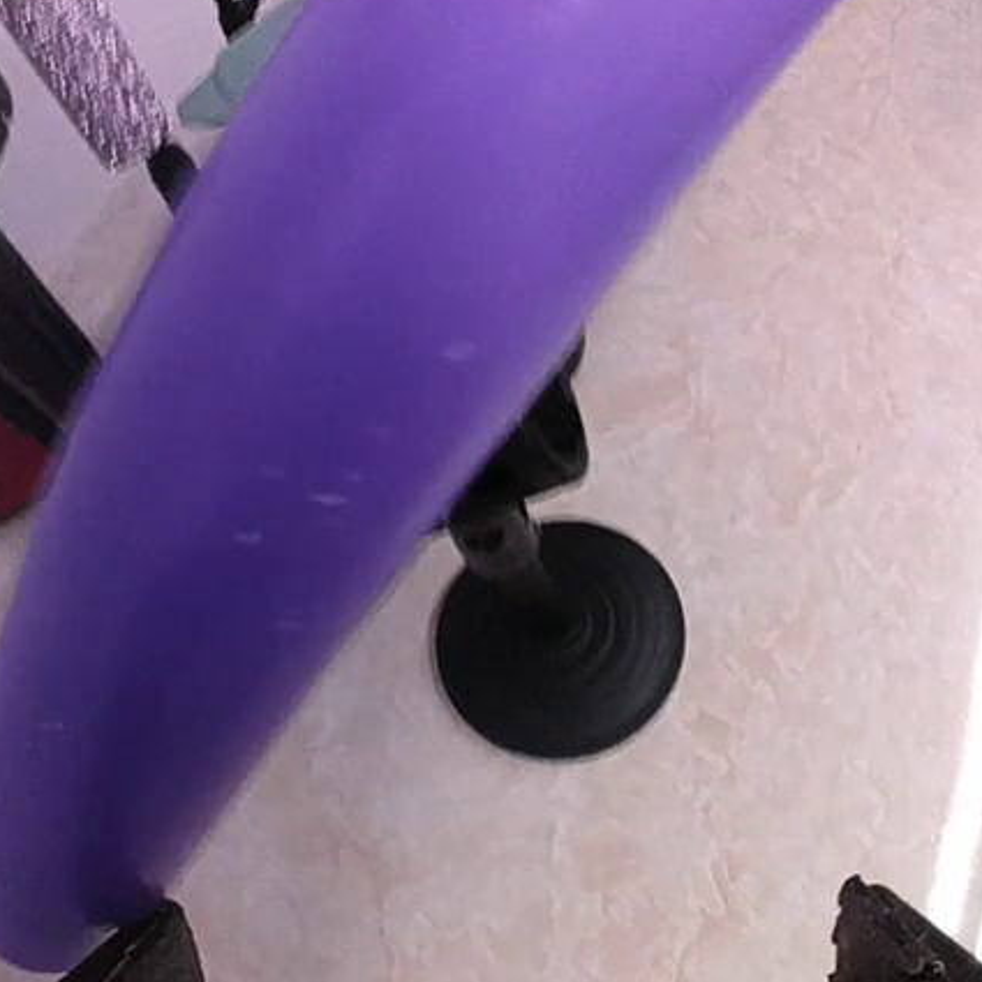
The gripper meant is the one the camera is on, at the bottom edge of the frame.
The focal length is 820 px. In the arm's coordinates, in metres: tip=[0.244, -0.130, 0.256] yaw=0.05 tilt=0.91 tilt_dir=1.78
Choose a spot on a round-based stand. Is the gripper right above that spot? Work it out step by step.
Round-based stand: pixel (560, 675)
Where the gripper would land: (644, 907)
Offset right in the image: about -0.030 m
Offset up in the image: about 0.103 m
Image right, in the arm's axes = (cos(yaw), sin(yaw)) = (cos(0.05), sin(0.05)) = (0.999, 0.050)
Image up, in the arm's axes = (-sin(yaw), cos(yaw)) = (-0.050, 0.999)
Move = offset right * image right + offset up * image up = -0.030 * (0.999, 0.050) + 0.103 * (-0.050, 0.999) = (-0.035, 0.101) m
New position = tip + move = (0.244, -0.130) + (-0.035, 0.101) = (0.209, -0.029) m
Length of the move = sqrt((-0.035)^2 + 0.101^2) = 0.107 m
Lined up (within 0.02 m)? 0.107 >= 0.02, so no
